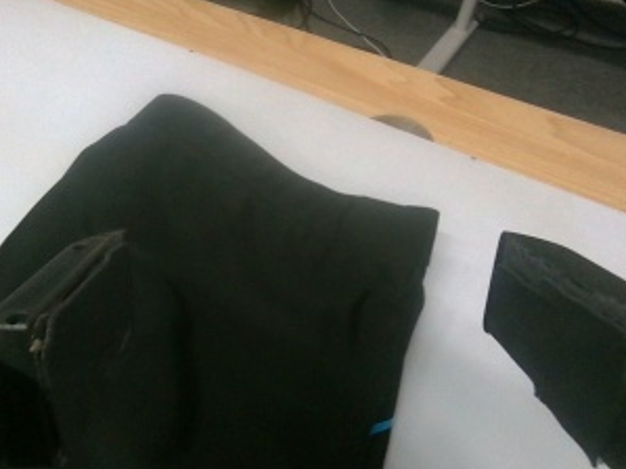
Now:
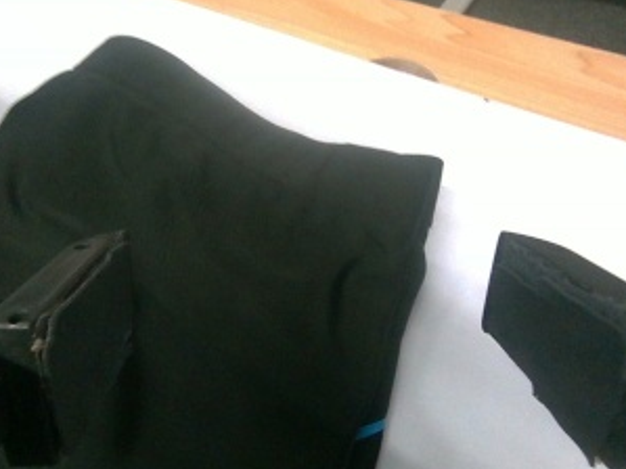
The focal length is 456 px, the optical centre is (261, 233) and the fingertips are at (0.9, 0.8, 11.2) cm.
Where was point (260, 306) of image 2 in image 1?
[291, 327]
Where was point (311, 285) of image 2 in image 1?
[334, 310]
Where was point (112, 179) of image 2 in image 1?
[167, 217]
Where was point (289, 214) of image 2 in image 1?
[316, 251]
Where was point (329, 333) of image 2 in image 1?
[348, 349]
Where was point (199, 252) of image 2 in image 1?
[242, 281]
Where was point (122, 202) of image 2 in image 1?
[178, 238]
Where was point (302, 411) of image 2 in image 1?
[325, 412]
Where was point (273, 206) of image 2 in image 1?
[302, 244]
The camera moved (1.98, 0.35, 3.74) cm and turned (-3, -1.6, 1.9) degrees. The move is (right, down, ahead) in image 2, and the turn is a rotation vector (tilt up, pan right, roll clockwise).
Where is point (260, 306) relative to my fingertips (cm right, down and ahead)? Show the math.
Match in image 1: (291, 327)
Lens distortion: small
With the camera's turn undone = (291, 327) rotated by (3, 1.6, -1.9) degrees = (306, 301)
Disparity in x = 306 - 260 = 46 px
Pixels from centre = 306 - 261 = 45 px
Depth = (focal length × move right - pixels from centre × move ahead) / disparity = (456 × 1.98 - 45 × 3.74) / 46 = (902.88 - 168.3) / 46 = 734.58 / 46 = 16.0 cm
Right of the camera = (x - centre x) × depth / focal length = (260 - 261) × 16.0 / 456 = 0.0 cm
Down from the camera = (y - centre y) × depth / focal length = (306 - 233) × 16.0 / 456 = 2.6 cm
Offset = (right, down, depth) - fingertips = (0.0, 2.6, 16.0) - (0.9, 0.8, 11.2) = (-0.9, 1.8, 4.8) cm
Between the fingers? no
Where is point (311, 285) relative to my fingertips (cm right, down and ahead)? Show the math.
Match in image 1: (334, 310)
Lens distortion: small
With the camera's turn undone = (334, 310) rotated by (3, 1.6, -1.9) degrees = (349, 283)
Disparity in x = 349 - 311 = 38 px
Pixels from centre = 349 - 261 = 88 px
Depth = (focal length × move right - pixels from centre × move ahead) / disparity = (456 × 1.98 - 88 × 3.74) / 38 = (902.88 - 329.12) / 38 = 573.76 / 38 = 15.1 cm
Right of the camera = (x - centre x) × depth / focal length = (311 - 261) × 15.1 / 456 = 1.7 cm
Down from the camera = (y - centre y) × depth / focal length = (285 - 233) × 15.1 / 456 = 1.7 cm
Offset = (right, down, depth) - fingertips = (1.7, 1.7, 15.1) - (0.9, 0.8, 11.2) = (0.8, 0.9, 3.9) cm
Between the fingers? no
